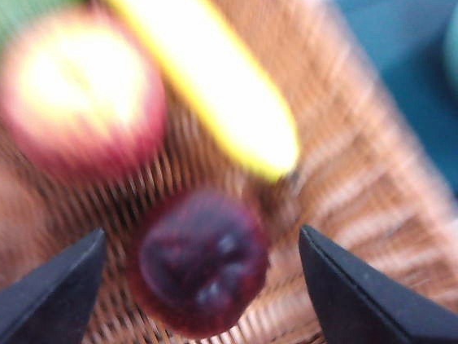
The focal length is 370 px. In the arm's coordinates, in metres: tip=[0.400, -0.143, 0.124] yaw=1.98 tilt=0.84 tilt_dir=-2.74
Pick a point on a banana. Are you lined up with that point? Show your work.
Banana: pixel (206, 66)
Spot straight below the gripper: (206, 248)
Gap right in the image ~ 0.001 m
Gap up in the image ~ 0.093 m
Image right, in the arm's axes = (cos(yaw), sin(yaw)) = (cos(1.98), sin(1.98)) = (-0.398, 0.917)
Image up, in the arm's axes = (-sin(yaw), cos(yaw)) = (-0.917, -0.398)
Move = gap right * image right + gap up * image up = 0.001 * (-0.398, 0.917) + 0.093 * (-0.917, -0.398) = (-0.086, -0.036) m
Goal = tip + move = (0.400, -0.143) + (-0.086, -0.036) = (0.314, -0.179) m
Distance to move = sqrt((-0.086)**2 + (-0.036)**2) = 0.093 m
Lined up (within 0.02 m)? 0.093 >= 0.02, so no
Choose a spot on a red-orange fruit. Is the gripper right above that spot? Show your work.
Red-orange fruit: pixel (79, 95)
Spot straight below the gripper: (206, 248)
Gap right in the image ~ -0.051 m
Gap up in the image ~ 0.058 m
Image right, in the arm's axes = (cos(yaw), sin(yaw)) = (cos(1.98), sin(1.98)) = (-0.398, 0.917)
Image up, in the arm's axes = (-sin(yaw), cos(yaw)) = (-0.917, -0.398)
Move = gap right * image right + gap up * image up = -0.051 * (-0.398, 0.917) + 0.058 * (-0.917, -0.398) = (-0.033, -0.070) m
Goal = tip + move = (0.400, -0.143) + (-0.033, -0.070) = (0.367, -0.213) m
Distance to move = sqrt((-0.033)**2 + (-0.070)**2) = 0.077 m
Lined up (within 0.02 m)? 0.077 >= 0.02, so no
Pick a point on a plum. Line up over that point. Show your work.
Plum: pixel (202, 271)
Spot straight below the gripper: (206, 248)
Gap right in the image ~ -0.001 m
Gap up in the image ~ -0.007 m
Image right, in the arm's axes = (cos(yaw), sin(yaw)) = (cos(1.98), sin(1.98)) = (-0.398, 0.917)
Image up, in the arm's axes = (-sin(yaw), cos(yaw)) = (-0.917, -0.398)
Move = gap right * image right + gap up * image up = -0.001 * (-0.398, 0.917) + (-0.007) * (-0.917, -0.398) = (0.007, 0.002) m
Goal = tip + move = (0.400, -0.143) + (0.007, 0.002) = (0.407, -0.141) m
Distance to move = sqrt(0.007**2 + 0.002**2) = 0.007 m
Lined up already (within 0.02 m)? 0.007 < 0.02, so yes
